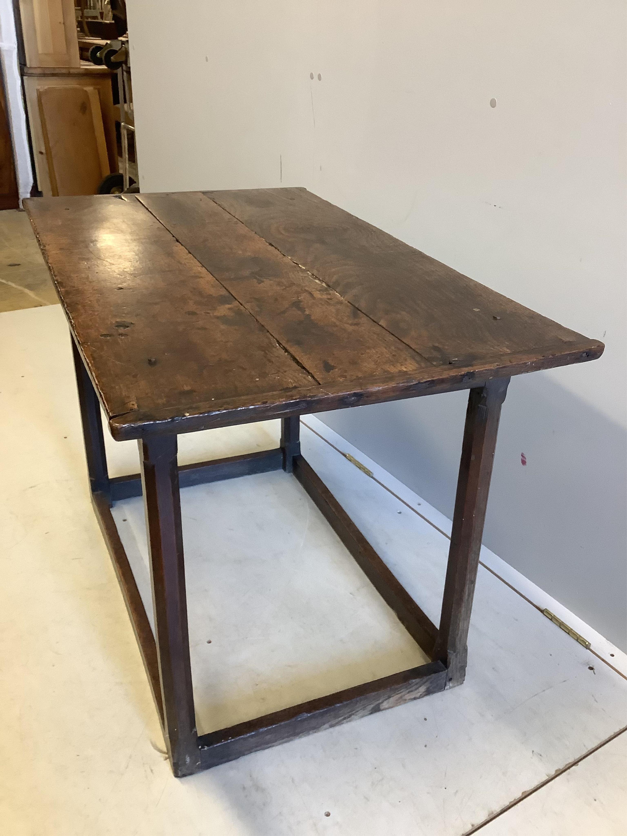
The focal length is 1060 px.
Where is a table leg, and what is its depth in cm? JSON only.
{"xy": [170, 598], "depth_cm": 205.4}
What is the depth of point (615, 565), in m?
2.51
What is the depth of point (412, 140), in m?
2.85
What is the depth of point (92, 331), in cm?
200.4
